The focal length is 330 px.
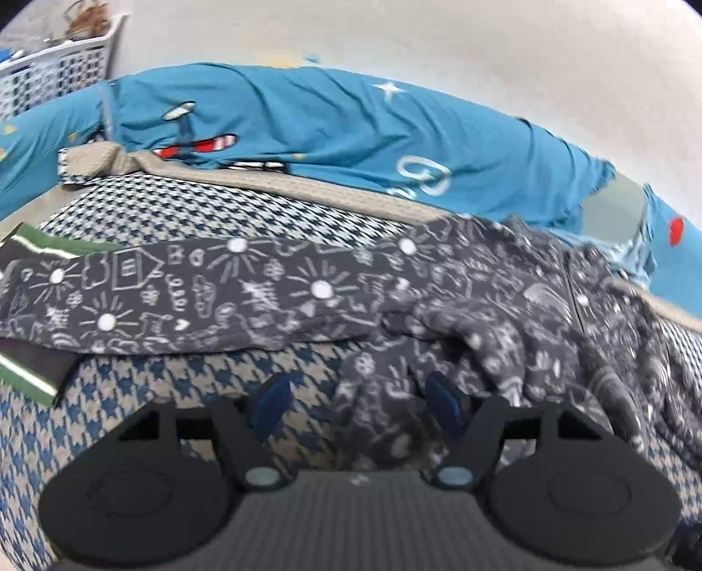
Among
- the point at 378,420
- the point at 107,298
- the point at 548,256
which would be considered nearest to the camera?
the point at 378,420

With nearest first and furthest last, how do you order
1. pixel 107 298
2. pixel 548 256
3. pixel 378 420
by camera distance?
pixel 378 420 < pixel 107 298 < pixel 548 256

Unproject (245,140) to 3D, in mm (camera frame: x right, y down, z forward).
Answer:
(-167, -241, 421)

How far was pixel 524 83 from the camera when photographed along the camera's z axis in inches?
14.75

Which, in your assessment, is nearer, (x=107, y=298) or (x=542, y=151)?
(x=107, y=298)

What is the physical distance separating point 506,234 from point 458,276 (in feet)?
0.31

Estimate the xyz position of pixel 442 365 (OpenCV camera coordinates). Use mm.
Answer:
(55, 40, 211)

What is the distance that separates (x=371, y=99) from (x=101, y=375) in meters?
0.43

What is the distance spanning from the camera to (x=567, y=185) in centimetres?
37.4

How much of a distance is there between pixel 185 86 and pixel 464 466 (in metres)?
0.58

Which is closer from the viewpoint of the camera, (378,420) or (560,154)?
(378,420)

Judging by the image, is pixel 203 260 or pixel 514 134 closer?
pixel 203 260

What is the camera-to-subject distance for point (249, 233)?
0.34 m

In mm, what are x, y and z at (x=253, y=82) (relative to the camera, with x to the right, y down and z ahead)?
(-153, -321, 379)

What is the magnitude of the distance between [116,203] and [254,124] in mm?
226

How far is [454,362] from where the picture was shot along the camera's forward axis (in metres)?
0.21

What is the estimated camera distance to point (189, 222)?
1.111 feet

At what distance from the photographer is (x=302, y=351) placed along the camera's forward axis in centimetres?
25.0

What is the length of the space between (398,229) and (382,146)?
0.12 m

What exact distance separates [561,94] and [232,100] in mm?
509

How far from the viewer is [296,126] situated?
399 mm

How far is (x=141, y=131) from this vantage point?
0.42 meters

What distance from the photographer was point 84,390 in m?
0.17
